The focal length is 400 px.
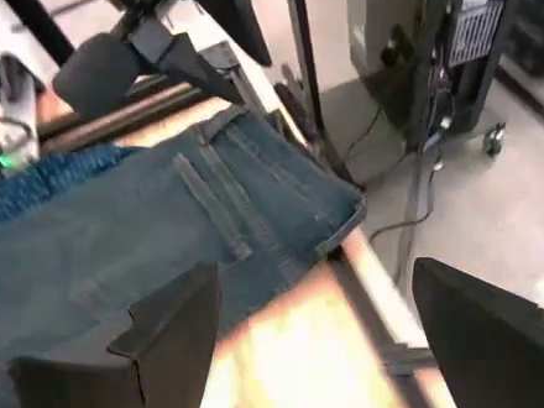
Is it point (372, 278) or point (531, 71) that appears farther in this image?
point (531, 71)

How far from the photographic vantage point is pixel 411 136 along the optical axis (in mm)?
1156

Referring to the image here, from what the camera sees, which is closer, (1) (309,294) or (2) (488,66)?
(1) (309,294)

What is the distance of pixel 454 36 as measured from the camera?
2.951 feet

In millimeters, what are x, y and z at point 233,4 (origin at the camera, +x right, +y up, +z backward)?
(-26, 136, -274)

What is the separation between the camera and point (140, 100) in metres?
0.546

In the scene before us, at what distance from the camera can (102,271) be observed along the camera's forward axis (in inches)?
15.40

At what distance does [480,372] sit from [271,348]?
1.057 ft

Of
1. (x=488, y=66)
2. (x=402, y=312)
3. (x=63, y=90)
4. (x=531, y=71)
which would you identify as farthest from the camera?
(x=531, y=71)

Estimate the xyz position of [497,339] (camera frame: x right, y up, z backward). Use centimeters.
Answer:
(4.1, -2.4, -7.0)

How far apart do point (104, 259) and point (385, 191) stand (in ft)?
3.558

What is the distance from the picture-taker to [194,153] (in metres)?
0.439

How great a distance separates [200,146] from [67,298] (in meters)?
0.200

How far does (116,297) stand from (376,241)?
0.993 m

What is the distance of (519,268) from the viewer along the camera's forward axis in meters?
1.124

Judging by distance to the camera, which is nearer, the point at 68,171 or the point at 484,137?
the point at 68,171

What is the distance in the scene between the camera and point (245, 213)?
1.276 ft

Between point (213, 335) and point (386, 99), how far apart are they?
1.318m

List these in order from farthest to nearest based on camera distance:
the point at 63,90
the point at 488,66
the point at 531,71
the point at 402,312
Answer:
1. the point at 531,71
2. the point at 488,66
3. the point at 402,312
4. the point at 63,90

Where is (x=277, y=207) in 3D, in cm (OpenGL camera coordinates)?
(0.6, -0.3, -38.9)

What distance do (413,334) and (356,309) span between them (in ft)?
0.181

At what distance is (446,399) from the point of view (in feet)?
1.048

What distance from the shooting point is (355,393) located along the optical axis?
0.344 metres
